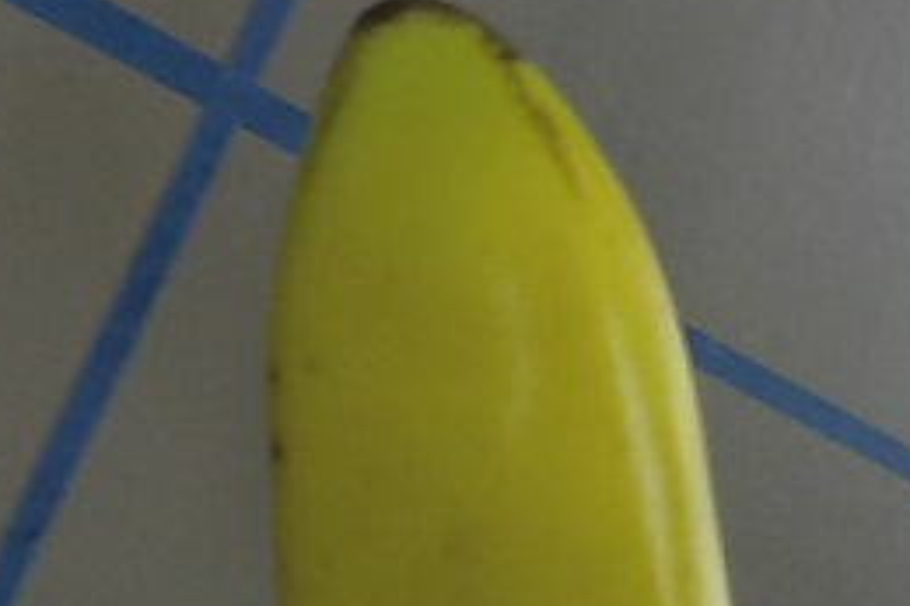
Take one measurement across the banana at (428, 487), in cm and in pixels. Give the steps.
True size ~ 3.6 cm
Edge pixels: (276, 497), (706, 469)
Apparent size = sqrt((706 - 276)**2 + (497 - 469)**2) = 431 px
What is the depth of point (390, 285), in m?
0.136
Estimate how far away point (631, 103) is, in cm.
43.2
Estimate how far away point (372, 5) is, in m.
0.373
